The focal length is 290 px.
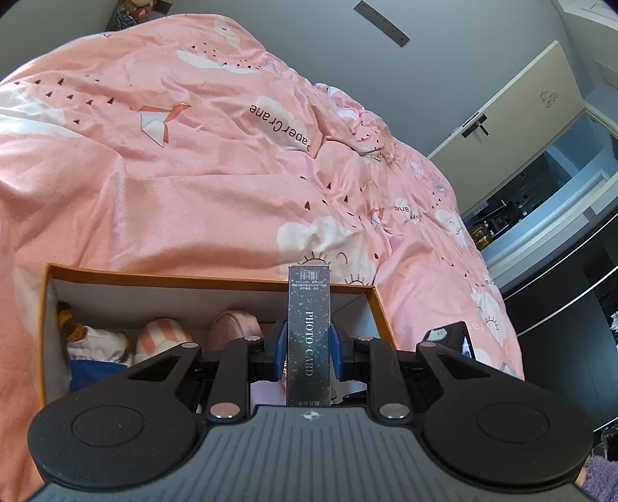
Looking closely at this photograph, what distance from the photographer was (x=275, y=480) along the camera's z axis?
3.9cm

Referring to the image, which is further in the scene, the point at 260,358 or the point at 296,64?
the point at 296,64

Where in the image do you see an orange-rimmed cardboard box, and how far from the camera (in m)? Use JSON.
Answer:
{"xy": [207, 282], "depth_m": 0.192}

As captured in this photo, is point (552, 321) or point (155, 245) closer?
point (155, 245)

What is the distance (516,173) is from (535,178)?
224.7cm

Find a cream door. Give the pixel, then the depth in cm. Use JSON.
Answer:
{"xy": [514, 116], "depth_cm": 163.8}

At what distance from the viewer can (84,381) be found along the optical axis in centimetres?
14.6

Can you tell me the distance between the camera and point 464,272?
2.594 ft

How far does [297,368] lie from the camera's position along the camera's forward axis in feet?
0.452

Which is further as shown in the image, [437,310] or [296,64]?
[296,64]

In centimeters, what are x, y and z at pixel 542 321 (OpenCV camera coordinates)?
(162.2, 44.0, 149.8)

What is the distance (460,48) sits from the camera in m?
1.421

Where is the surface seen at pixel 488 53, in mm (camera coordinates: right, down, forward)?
(1296, -1492, 1388)

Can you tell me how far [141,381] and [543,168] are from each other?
5.210 meters

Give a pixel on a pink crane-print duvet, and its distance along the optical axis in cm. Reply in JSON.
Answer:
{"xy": [193, 155], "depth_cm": 37.8}

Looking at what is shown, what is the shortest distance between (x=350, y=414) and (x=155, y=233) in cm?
26.5

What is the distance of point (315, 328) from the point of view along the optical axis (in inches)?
5.76

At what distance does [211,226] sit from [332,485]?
11.94 inches

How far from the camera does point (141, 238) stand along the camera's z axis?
0.243 m

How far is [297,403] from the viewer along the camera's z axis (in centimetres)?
12.9
